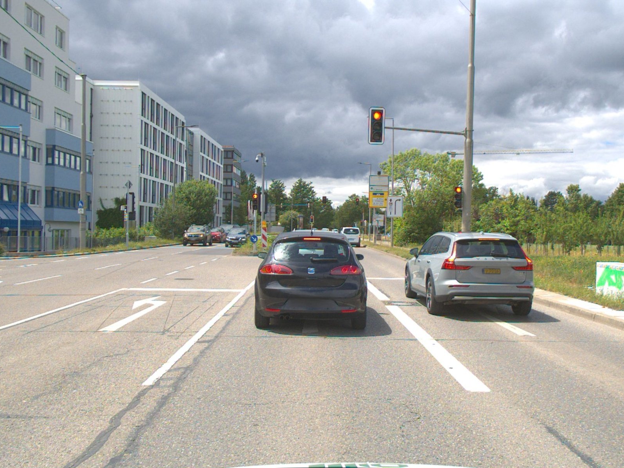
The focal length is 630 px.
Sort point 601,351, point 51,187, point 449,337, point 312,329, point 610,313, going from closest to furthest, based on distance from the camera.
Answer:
point 601,351
point 449,337
point 312,329
point 610,313
point 51,187

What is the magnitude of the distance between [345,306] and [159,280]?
10.2m

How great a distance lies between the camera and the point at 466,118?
25.5 meters

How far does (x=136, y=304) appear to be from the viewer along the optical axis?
40.7 feet

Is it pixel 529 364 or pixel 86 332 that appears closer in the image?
pixel 529 364

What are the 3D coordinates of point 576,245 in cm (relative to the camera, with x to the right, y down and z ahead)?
(2935, 120, 6927)

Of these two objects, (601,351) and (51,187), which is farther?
(51,187)

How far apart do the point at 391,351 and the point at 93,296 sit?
835 cm

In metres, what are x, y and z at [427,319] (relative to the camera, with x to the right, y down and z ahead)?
(1.98, 1.41, 10.82)

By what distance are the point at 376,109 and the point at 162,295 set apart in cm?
1364

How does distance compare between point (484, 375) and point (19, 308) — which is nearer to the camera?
point (484, 375)

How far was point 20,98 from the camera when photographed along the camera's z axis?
5166cm

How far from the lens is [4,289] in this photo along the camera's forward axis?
15720 millimetres

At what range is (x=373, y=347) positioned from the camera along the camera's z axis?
8251mm

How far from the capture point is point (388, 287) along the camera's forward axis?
1704 cm

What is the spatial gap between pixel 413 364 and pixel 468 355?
1.05 m

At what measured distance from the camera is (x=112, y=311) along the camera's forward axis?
11540 mm

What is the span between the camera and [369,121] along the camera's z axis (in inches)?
983

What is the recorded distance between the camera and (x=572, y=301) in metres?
12.7

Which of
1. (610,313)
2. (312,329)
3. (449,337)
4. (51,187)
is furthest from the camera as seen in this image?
(51,187)

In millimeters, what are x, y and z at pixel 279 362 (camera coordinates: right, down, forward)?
(-379, 1407, 7279)

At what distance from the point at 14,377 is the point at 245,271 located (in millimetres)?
15797

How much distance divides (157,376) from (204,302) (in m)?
6.44
